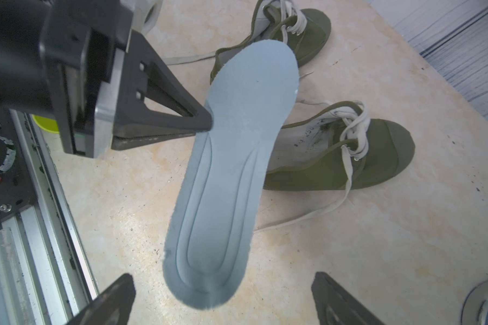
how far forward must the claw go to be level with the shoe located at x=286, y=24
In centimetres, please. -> 28.1 cm
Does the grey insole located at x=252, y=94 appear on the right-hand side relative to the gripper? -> yes
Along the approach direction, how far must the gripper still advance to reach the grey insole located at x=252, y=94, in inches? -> 4.3 in
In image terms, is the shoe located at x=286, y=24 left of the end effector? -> no
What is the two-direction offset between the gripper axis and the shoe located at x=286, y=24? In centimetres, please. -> right by 9.1 cm, up by 15.1 cm
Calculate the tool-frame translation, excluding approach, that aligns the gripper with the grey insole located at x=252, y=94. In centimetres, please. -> right by 2.2 cm, up by 7.2 cm
